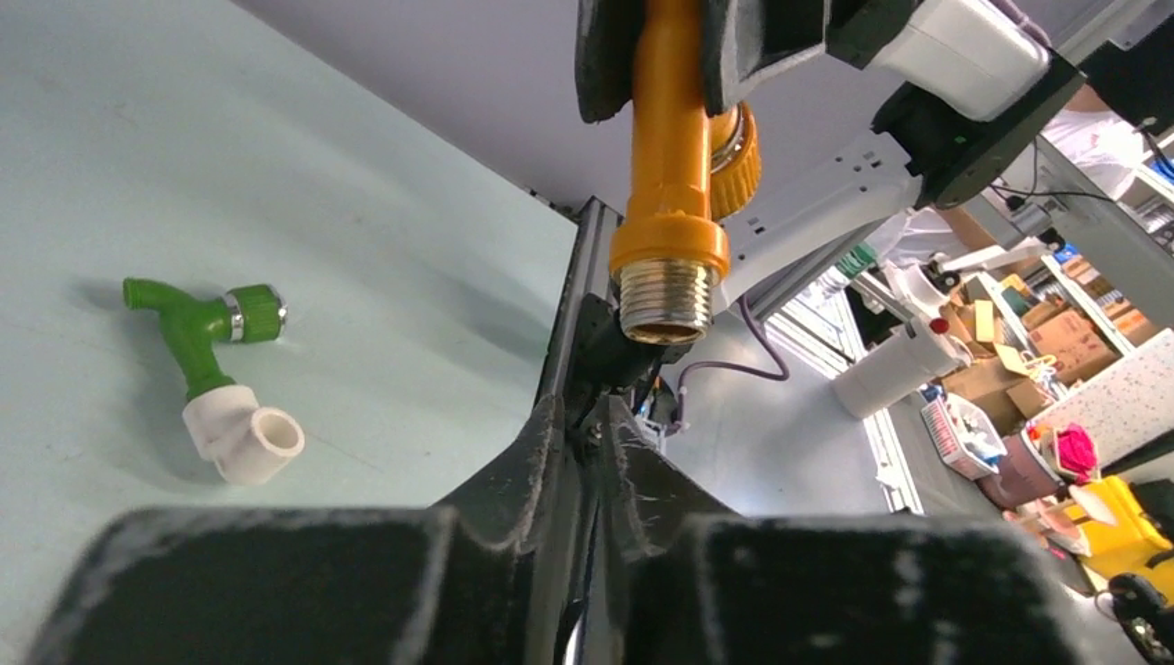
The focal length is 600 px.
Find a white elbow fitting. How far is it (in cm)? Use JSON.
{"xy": [247, 435], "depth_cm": 31.7}
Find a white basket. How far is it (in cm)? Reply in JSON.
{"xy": [960, 460], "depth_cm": 330.3}
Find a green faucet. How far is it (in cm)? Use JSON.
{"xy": [238, 317], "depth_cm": 37.9}
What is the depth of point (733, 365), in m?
0.756
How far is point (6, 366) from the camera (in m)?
0.316
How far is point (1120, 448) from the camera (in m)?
3.385
